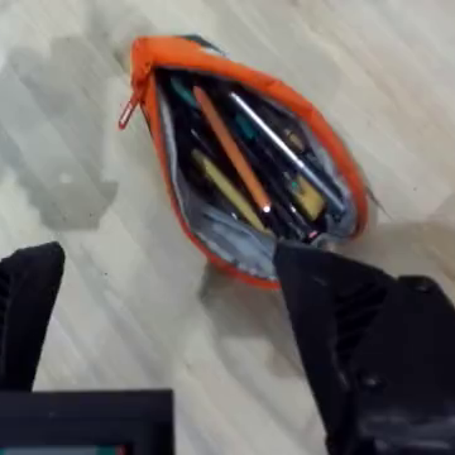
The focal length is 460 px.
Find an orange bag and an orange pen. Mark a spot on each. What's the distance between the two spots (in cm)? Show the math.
Orange bag: at (238, 247), depth: about 33.3 cm
Orange pen: at (259, 196), depth: about 34.4 cm
Difference across the image: about 4.1 cm
Depth difference = 34.4 - 33.3 = 1.1 cm
Total distance = sqrt(difference across the image^2 + depth difference^2) = sqrt(4.1^2 + 1.1^2) = 4.2 cm
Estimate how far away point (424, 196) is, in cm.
34.5
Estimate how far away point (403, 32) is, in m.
0.35
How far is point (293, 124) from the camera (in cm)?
34.3
